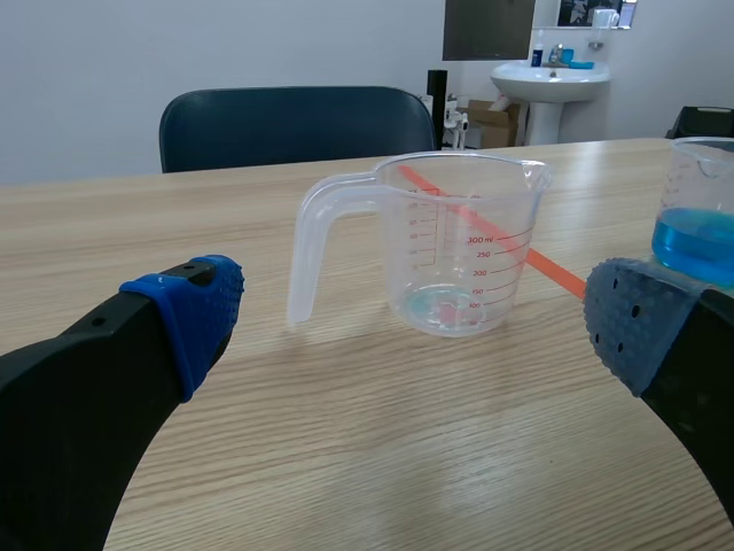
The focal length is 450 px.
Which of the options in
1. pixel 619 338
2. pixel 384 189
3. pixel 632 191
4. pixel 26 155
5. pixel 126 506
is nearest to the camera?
pixel 619 338

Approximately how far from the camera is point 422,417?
203 mm

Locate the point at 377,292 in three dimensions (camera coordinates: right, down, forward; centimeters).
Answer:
(0.5, 0.6, 30.2)

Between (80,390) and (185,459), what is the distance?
12.9cm

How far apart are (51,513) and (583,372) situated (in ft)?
0.75

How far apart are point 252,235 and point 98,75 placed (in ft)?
3.47

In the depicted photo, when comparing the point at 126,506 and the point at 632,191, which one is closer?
the point at 126,506

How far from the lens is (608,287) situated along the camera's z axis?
0.336ft

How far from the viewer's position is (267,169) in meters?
0.57

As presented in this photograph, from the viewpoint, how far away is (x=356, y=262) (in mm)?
340

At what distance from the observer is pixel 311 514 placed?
0.525 ft

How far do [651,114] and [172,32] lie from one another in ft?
7.43

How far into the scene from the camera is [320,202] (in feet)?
0.75

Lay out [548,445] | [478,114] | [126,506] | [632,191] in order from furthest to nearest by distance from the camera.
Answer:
[478,114], [632,191], [548,445], [126,506]

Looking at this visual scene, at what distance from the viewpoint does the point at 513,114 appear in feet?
8.02

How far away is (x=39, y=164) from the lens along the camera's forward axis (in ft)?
3.83

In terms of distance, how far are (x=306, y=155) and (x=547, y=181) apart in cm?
58.4

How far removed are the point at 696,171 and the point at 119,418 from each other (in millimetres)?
344

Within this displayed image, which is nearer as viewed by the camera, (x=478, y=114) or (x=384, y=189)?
(x=384, y=189)

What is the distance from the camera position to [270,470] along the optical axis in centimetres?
17.7

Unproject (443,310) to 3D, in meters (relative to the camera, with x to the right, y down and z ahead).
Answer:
(0.038, 0.014, 0.240)

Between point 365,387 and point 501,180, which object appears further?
point 501,180

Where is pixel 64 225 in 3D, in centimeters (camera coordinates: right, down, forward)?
(-27.2, -5.2, 39.7)
